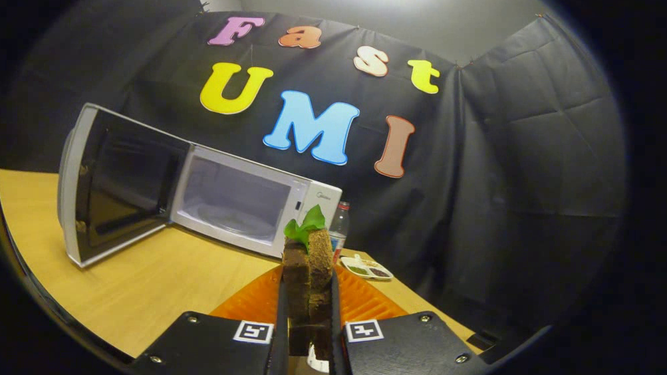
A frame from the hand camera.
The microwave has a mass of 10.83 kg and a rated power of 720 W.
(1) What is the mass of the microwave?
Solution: 10.83 kg
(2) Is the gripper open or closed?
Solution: Closed around an item
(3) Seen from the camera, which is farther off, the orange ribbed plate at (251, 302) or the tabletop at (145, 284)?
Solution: The tabletop.
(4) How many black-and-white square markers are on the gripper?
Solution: There are two square markers on the gripper.
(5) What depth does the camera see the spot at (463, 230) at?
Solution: 0.809 metres.
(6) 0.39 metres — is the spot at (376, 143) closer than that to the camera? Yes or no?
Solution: No.
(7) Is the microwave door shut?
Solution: No, the microwave door is wide open.
